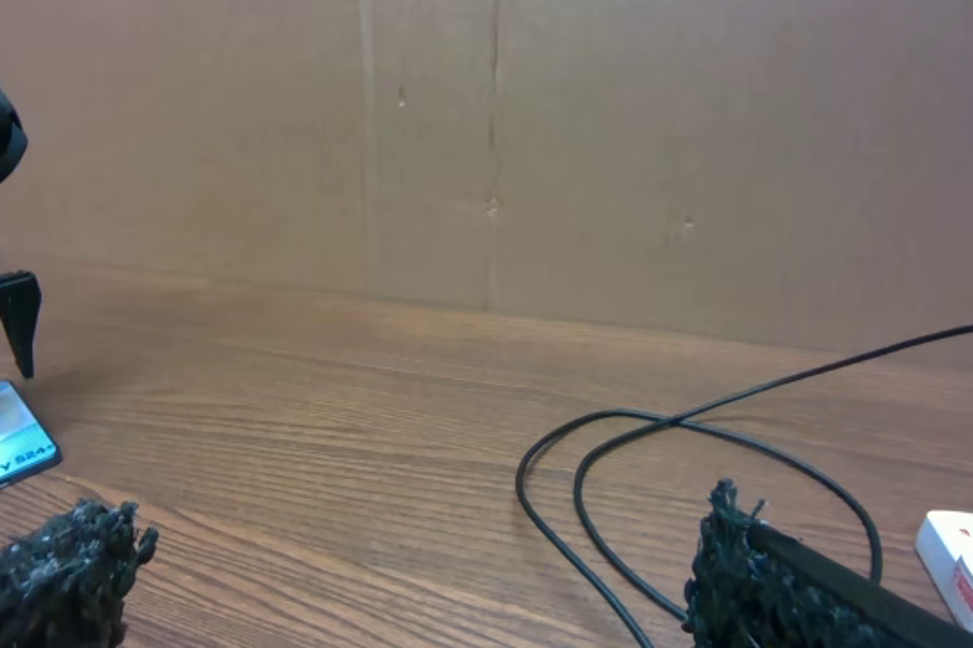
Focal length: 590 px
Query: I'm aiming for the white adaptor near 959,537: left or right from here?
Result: Right.
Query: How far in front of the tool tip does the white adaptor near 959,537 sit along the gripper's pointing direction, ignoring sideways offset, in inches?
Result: 6.4 in.
